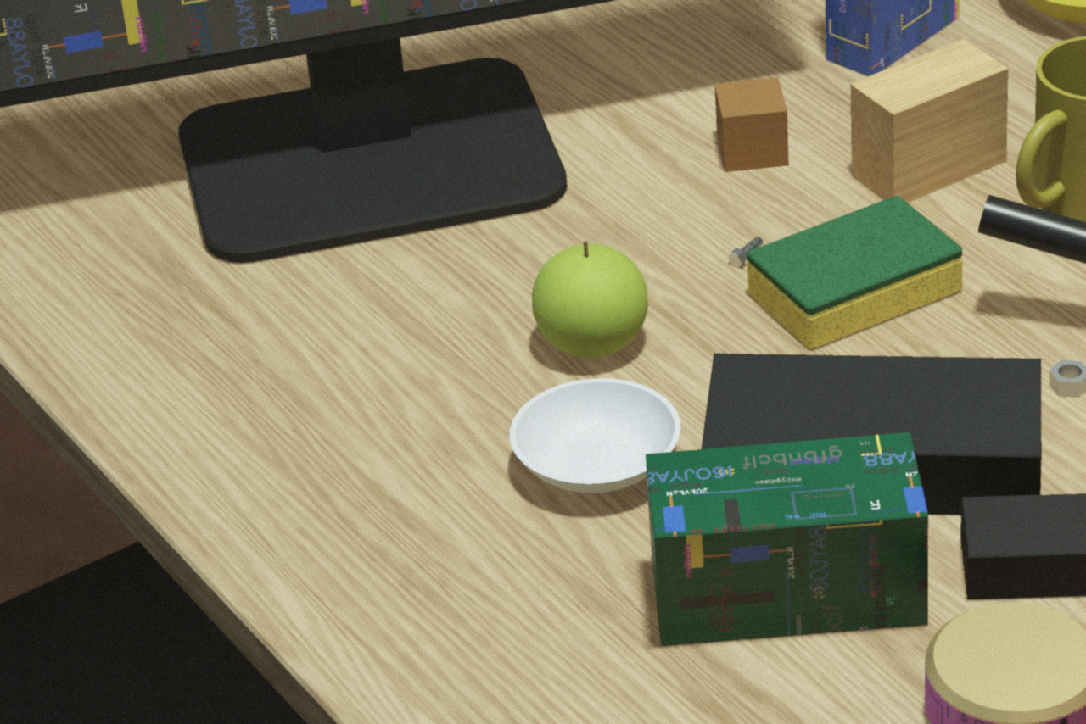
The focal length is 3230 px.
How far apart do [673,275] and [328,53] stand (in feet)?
0.836

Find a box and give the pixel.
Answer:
(787,539)

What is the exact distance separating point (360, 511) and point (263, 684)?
84.3cm

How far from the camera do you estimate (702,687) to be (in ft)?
5.173

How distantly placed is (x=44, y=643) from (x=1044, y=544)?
3.871 ft

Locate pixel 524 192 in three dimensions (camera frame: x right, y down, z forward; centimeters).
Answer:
(-1.1, -10.1, 192.1)

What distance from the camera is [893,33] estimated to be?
6.610 feet

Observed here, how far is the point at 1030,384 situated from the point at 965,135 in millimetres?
258

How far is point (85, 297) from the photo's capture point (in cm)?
188.2

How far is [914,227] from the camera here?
1828mm

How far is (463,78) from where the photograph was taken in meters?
2.030

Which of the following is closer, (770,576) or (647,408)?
(770,576)

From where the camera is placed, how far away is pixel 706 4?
2.102 m

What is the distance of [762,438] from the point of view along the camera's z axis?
1665 millimetres

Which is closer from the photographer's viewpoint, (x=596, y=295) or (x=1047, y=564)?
(x=1047, y=564)

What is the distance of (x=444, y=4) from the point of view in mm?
1919

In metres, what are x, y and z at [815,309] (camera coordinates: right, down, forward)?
(0.150, -0.029, 1.775)

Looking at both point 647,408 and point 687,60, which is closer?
point 647,408
